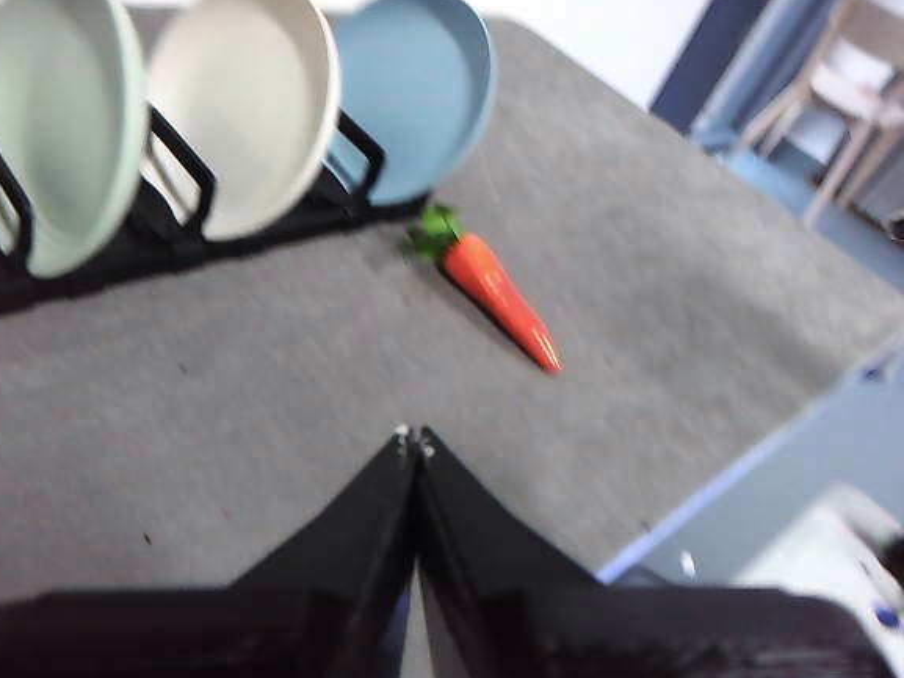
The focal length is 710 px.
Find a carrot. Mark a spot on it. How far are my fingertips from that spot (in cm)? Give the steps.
Where the fingertips would meet: at (413, 451), depth ≈ 13.3 cm
Carrot: at (467, 259), depth ≈ 60.0 cm
Forward = object depth − fingertip depth = 60.0 − 13.3 = 46.7 cm
Right of the fingertips ≈ 4.5 cm
Down from the fingertips ≈ -6.8 cm
Distance = √(forward² + right² + down²) = √(46.7² + 4.5² + (-6.8)²) = 47.4 cm
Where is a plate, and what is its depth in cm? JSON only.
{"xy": [60, 71], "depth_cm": 46.0}
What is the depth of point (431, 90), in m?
0.64
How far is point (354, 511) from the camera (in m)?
0.10
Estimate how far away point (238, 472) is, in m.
0.42
